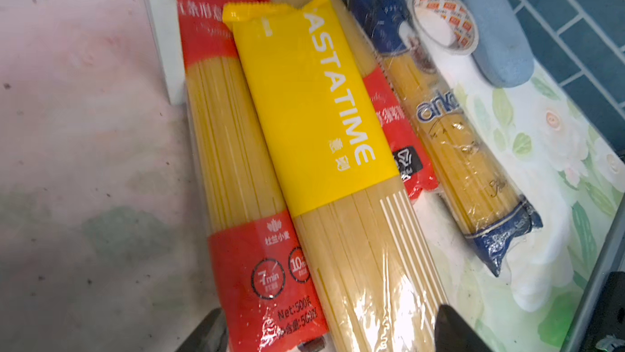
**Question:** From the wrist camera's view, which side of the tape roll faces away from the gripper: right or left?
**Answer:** right

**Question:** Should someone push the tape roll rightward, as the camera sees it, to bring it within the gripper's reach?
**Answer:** no

